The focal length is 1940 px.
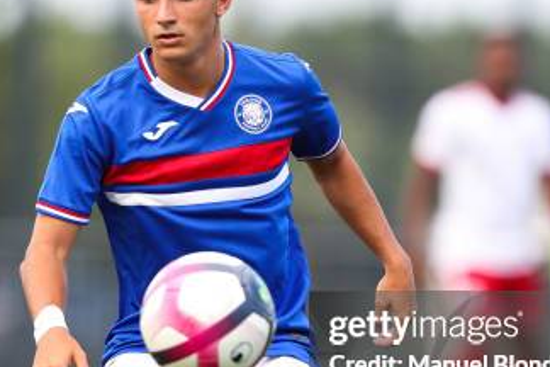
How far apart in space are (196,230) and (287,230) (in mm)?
339

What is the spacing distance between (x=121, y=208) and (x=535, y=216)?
261 inches

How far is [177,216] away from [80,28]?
1807cm

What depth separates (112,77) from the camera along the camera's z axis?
564 cm

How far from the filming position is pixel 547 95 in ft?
80.9

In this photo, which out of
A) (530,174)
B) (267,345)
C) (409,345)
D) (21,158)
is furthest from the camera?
(21,158)

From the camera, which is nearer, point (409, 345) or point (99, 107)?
point (99, 107)

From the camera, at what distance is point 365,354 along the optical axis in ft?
24.5

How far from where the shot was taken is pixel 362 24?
24.4m

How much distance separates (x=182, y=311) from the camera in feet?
16.8

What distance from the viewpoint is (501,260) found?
38.2 ft

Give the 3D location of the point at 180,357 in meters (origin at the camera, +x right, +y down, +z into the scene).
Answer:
(-0.25, 0.46, 5.11)

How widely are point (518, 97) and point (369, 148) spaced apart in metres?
12.8

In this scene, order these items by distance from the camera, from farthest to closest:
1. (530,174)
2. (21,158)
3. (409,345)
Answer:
1. (21,158)
2. (530,174)
3. (409,345)

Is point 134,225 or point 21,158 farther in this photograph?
point 21,158

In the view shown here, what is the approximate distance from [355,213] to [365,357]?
1.62 meters

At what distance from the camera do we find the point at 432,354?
302 inches

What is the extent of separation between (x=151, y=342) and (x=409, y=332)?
1852mm

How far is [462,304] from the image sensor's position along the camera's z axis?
8.81 metres

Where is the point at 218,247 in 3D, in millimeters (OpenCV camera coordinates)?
(-164, 184, 5604)

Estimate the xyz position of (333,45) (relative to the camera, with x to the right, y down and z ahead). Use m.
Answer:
(0.73, -1.72, 24.25)

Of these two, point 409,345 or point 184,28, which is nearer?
point 184,28

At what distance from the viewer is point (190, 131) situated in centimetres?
559
